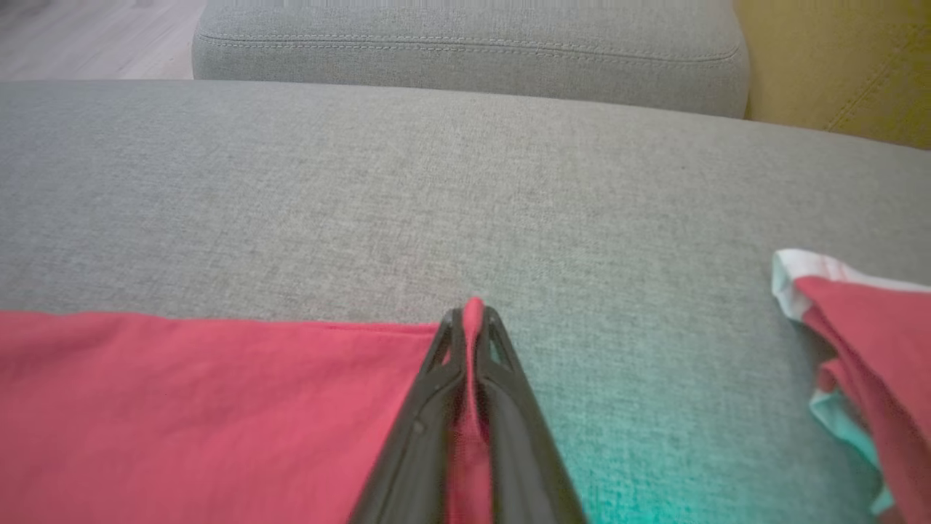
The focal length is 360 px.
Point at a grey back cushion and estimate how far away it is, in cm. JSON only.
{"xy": [466, 44], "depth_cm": 28.5}
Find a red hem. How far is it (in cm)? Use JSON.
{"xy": [378, 328], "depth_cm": 10.5}
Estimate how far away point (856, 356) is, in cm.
8.4
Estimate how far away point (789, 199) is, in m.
0.138
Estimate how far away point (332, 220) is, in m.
0.132
